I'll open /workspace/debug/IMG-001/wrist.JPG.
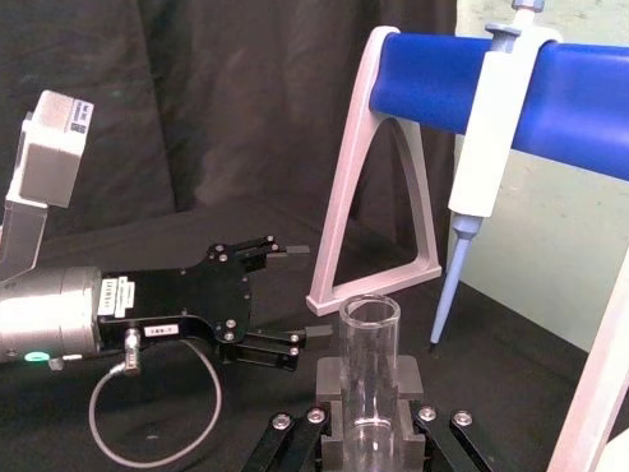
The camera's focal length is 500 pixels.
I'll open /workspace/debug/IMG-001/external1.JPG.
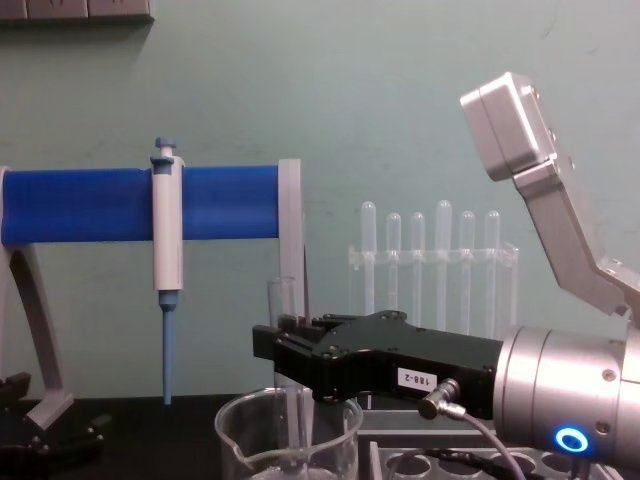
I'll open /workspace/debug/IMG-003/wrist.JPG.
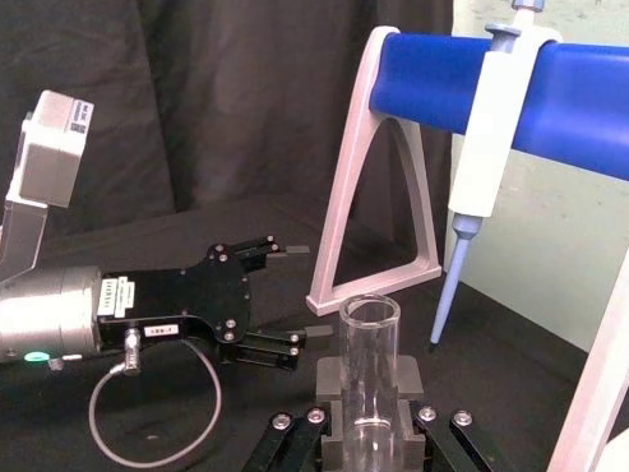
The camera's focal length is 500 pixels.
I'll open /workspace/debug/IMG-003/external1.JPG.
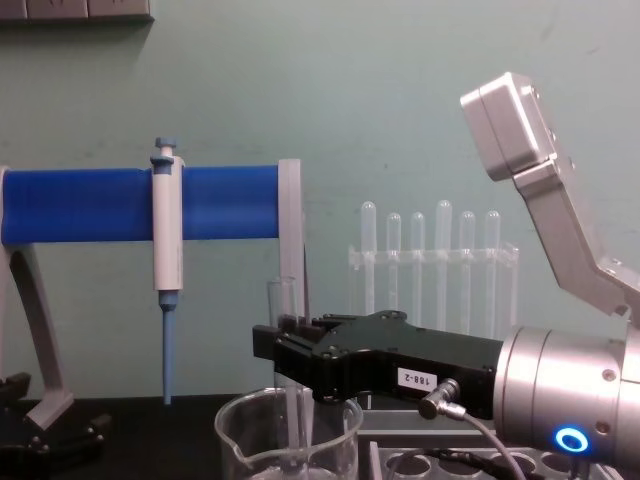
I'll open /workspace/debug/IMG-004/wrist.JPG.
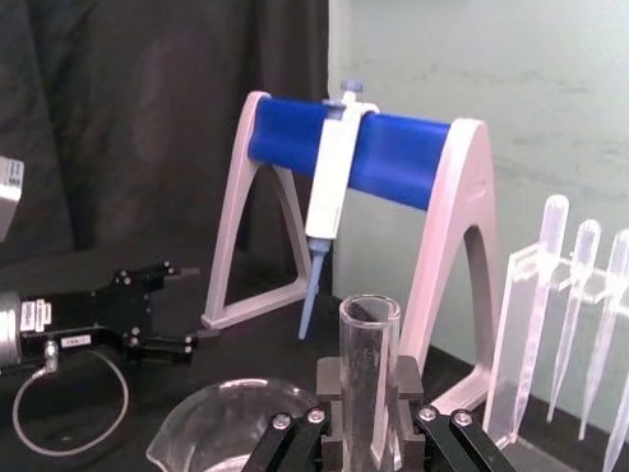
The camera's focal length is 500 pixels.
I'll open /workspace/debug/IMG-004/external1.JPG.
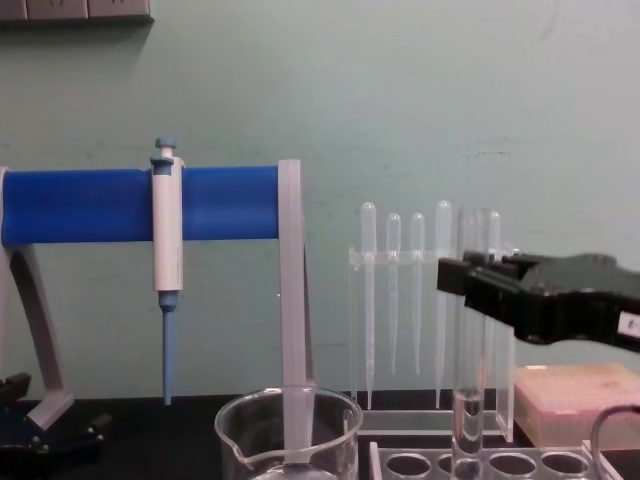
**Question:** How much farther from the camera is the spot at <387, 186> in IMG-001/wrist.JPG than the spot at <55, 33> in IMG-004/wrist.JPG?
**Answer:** 22.2 cm

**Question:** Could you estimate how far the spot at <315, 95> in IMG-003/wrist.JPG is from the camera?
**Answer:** 80.7 cm

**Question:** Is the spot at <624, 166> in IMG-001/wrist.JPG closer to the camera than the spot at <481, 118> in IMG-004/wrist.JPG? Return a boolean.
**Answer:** True

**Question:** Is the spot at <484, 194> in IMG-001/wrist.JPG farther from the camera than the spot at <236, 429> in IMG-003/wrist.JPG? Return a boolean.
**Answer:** False

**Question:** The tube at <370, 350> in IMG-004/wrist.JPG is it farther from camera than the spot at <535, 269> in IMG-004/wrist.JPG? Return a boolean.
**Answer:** False

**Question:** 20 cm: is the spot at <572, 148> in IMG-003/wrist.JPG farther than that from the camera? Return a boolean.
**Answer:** True

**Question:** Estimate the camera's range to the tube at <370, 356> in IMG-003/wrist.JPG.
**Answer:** 14.1 cm

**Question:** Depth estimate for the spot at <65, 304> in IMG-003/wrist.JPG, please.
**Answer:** 31.0 cm

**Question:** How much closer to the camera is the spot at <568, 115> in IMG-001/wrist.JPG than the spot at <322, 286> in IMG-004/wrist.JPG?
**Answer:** 79.1 cm

